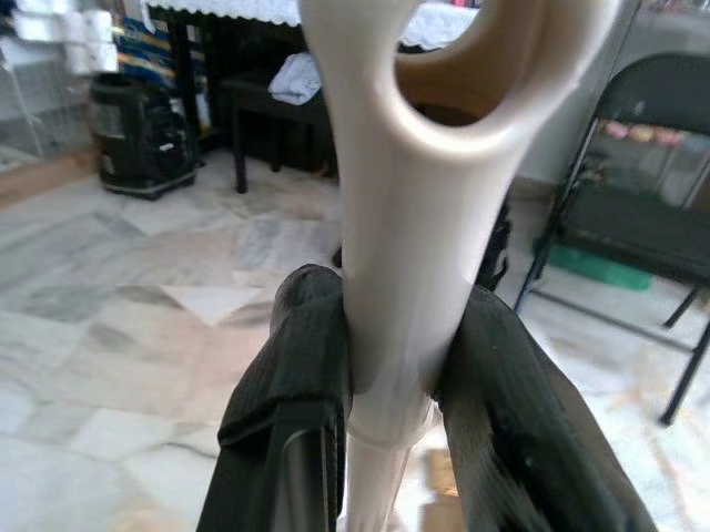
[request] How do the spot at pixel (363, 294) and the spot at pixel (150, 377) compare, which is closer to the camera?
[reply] The spot at pixel (363, 294)
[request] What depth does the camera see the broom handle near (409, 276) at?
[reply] 65 mm
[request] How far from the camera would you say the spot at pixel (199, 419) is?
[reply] 924 mm
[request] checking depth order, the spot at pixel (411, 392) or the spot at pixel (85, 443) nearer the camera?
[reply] The spot at pixel (411, 392)
